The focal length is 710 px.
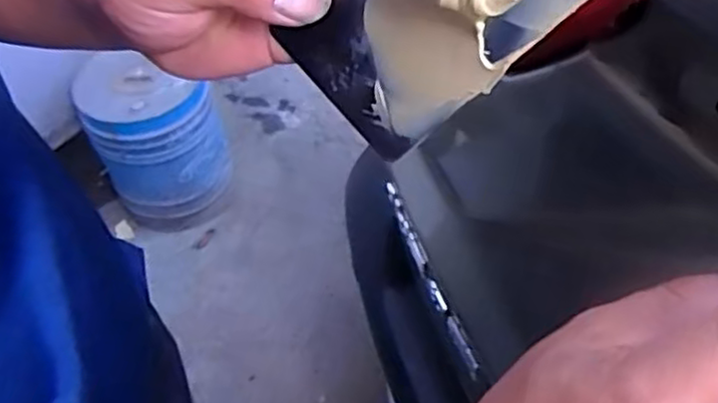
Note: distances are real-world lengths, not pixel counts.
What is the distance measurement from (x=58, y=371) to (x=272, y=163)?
141.3cm

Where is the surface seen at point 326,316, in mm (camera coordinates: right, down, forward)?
(-65, 232, 1432)

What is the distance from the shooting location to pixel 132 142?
4.477 feet

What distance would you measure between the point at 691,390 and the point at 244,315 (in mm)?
1339

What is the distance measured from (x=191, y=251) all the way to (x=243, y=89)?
1.633 ft

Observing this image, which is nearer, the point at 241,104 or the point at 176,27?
the point at 176,27

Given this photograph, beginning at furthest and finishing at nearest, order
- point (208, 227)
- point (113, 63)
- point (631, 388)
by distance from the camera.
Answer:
point (208, 227) → point (113, 63) → point (631, 388)

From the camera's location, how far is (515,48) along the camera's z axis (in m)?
0.219

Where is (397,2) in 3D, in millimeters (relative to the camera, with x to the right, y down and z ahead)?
(13, -65, 233)

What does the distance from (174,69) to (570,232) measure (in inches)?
8.58

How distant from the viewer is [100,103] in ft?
4.474

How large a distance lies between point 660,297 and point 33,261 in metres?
0.276

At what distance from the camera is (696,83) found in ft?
0.815

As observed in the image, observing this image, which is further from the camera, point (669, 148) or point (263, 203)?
point (263, 203)

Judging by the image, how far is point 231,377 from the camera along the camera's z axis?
54.37 inches

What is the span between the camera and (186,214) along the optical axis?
1.557 m

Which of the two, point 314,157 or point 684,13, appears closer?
point 684,13

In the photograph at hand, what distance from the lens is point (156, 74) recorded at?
4.571 ft

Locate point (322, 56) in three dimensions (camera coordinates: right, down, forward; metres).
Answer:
(-0.014, -0.055, 0.269)

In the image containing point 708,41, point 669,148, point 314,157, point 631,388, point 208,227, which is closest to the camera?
point 631,388

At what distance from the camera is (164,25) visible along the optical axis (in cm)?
24.7

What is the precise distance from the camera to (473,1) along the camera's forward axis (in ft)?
0.659

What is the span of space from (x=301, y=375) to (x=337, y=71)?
1.167 metres
